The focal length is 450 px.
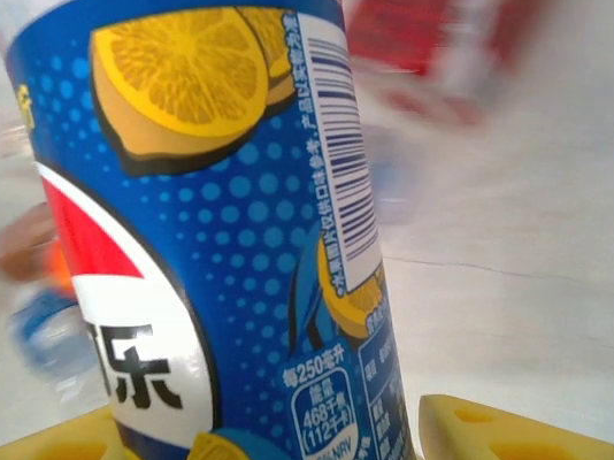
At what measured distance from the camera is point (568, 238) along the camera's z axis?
0.19 metres

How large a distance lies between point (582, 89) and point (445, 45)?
7.1 centimetres

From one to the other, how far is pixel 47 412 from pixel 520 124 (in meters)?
0.46

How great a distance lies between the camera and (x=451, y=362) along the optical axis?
0.20m

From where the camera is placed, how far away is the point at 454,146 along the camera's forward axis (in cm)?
22.1

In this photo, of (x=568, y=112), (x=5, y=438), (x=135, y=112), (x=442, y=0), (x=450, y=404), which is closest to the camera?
(x=135, y=112)

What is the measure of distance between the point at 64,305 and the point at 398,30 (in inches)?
11.83

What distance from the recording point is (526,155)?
0.660ft

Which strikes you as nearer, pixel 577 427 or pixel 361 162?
pixel 361 162

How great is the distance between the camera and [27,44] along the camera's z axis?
0.165 ft

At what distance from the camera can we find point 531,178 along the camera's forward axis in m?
0.20

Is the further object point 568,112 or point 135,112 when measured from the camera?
point 568,112

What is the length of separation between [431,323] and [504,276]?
0.04 m

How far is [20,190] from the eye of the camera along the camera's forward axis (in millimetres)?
528

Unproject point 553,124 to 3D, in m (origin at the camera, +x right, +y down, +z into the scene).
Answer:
(0.106, -0.045, 0.197)

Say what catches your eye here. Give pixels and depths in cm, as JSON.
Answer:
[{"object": "blue-labelled cola bottle", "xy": [208, 232], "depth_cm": 5.2}]

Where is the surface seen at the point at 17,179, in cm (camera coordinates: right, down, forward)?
(-35.2, -6.1, 53.8)

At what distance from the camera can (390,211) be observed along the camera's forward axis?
23.6 cm
